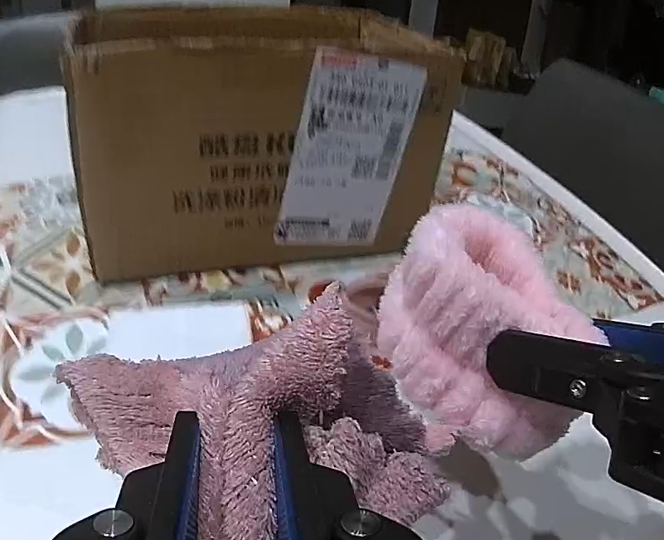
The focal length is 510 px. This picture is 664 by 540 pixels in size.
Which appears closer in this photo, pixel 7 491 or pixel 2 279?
pixel 7 491

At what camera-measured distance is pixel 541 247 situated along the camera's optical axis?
1.390 feet

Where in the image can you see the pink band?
[466,323]

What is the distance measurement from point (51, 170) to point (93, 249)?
0.196m

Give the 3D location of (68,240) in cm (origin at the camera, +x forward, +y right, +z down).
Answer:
(33.1, -18.8, -2.3)

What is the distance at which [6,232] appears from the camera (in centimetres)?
32.8

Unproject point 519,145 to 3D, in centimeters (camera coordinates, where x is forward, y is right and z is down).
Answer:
(66.3, 26.5, -17.1)

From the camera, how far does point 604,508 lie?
0.730 ft

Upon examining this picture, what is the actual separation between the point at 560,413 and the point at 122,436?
0.129m

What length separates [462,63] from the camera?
294 mm

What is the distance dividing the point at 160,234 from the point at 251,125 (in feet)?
0.276

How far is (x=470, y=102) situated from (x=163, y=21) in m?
2.237

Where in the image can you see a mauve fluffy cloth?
[242, 373]

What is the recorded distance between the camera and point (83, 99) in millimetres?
221

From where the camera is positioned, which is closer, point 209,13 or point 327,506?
point 327,506

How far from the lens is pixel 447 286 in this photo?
6.06 inches

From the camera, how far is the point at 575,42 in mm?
2458

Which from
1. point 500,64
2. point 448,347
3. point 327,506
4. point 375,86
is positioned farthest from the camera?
point 500,64

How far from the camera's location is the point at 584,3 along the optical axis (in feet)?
8.168
